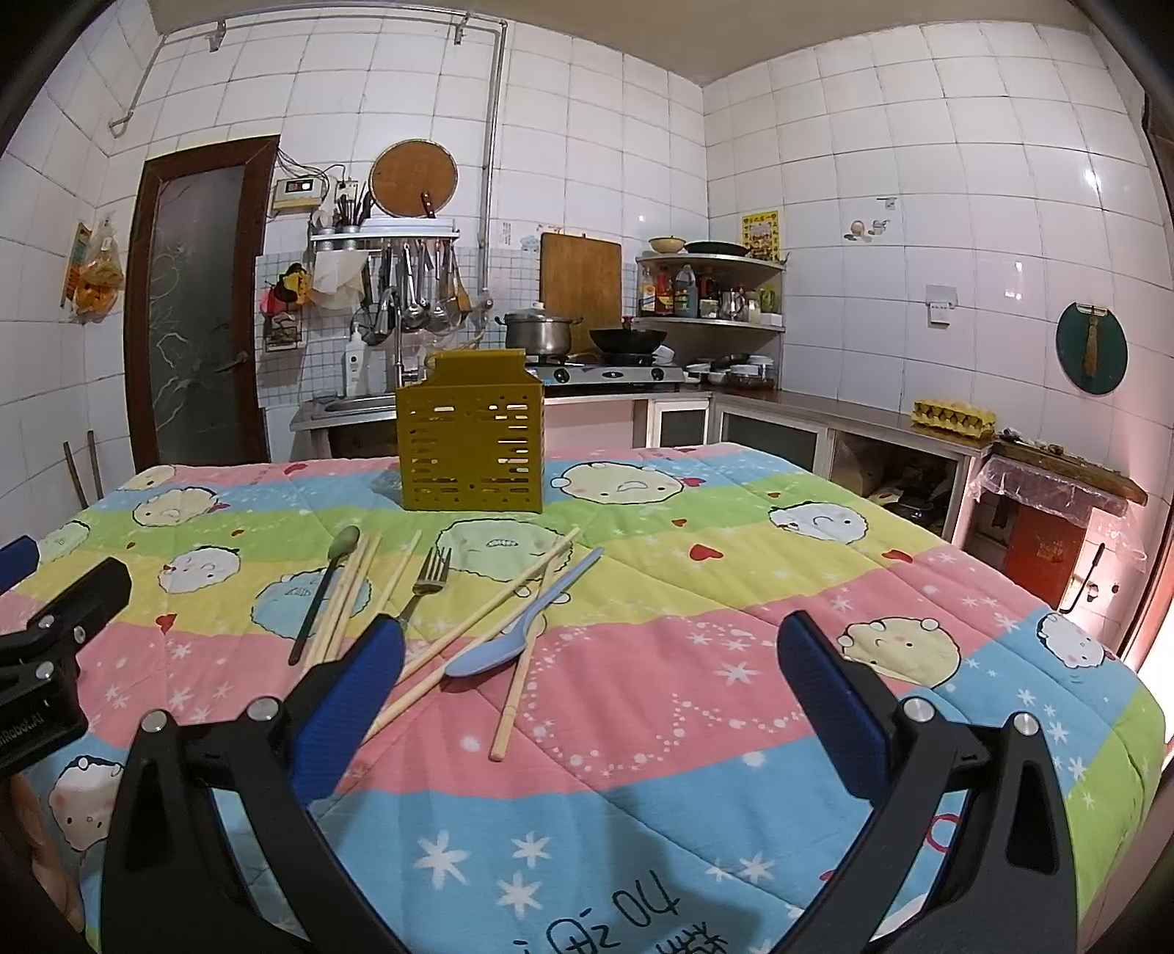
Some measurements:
Of the dark-handled spoon at column 323, row 588 and the green handle at column 345, row 542, the shallower in depth is the dark-handled spoon.
In this photo, of the colourful cartoon quilt at column 733, row 588 and the pot at column 544, row 335, the one closer to the camera is the colourful cartoon quilt.
For the pot at column 544, row 335, the width is 251 mm.
Between the yellow slotted utensil holder at column 470, row 434 and the light blue spoon at column 516, row 634, the one closer to the camera is the light blue spoon.
